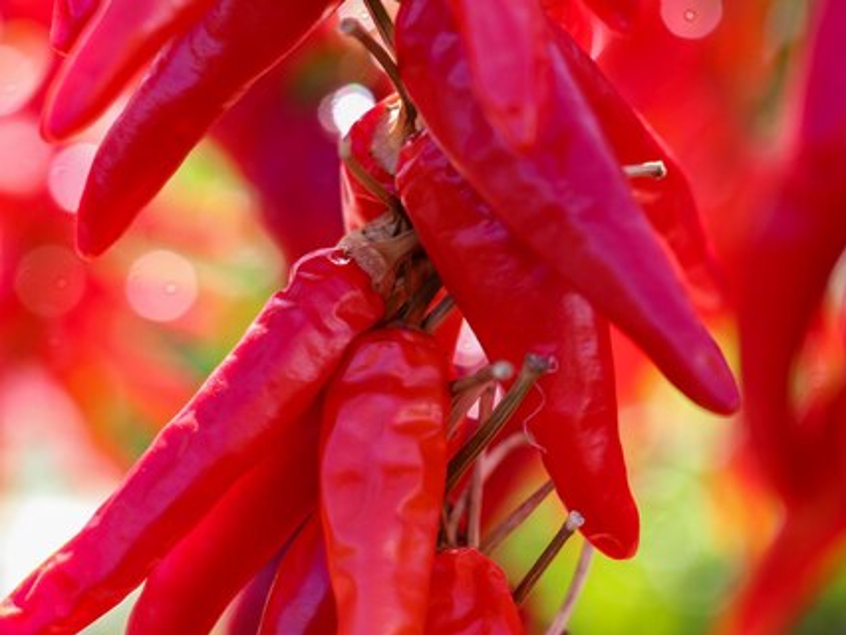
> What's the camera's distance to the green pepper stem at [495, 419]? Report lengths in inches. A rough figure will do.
24 inches
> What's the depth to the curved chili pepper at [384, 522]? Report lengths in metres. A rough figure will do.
0.58 metres
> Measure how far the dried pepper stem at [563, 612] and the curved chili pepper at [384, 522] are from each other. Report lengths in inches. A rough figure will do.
4 inches
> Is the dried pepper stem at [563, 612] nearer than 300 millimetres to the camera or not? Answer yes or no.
no
